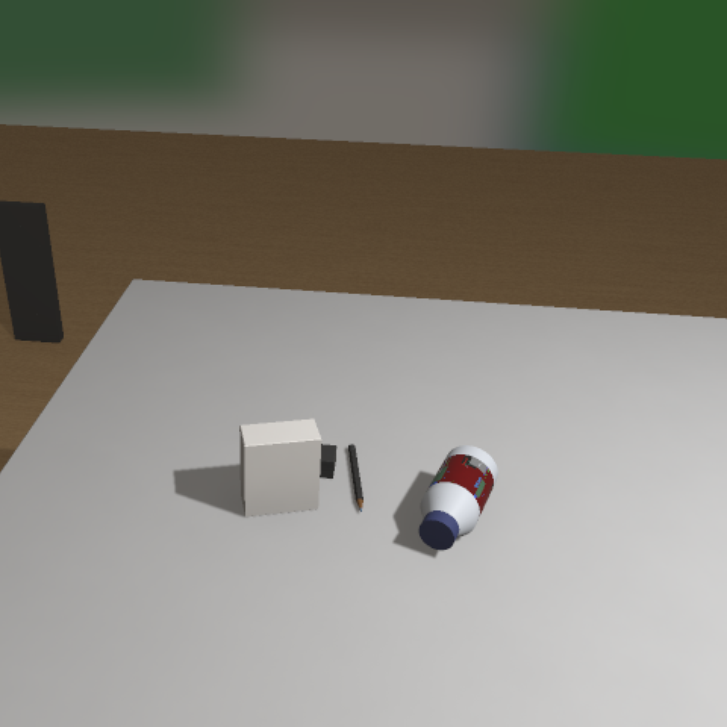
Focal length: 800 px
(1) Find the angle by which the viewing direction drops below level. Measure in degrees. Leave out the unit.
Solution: 30
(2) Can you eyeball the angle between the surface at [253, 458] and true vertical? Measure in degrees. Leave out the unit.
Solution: 0
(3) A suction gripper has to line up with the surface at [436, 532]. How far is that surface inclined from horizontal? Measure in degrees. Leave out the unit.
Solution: 90
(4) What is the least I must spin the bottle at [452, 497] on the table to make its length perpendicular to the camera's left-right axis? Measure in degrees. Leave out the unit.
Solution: 21
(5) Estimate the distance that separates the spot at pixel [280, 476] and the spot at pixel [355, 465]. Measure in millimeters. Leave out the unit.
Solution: 99
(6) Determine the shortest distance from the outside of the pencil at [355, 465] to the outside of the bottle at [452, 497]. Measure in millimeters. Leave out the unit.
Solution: 52
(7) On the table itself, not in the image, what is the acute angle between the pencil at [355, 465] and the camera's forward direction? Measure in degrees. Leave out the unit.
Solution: 8
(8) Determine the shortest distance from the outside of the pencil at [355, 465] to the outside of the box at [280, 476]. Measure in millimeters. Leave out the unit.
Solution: 34
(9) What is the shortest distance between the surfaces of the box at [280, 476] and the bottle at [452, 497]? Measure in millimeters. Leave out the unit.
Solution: 87
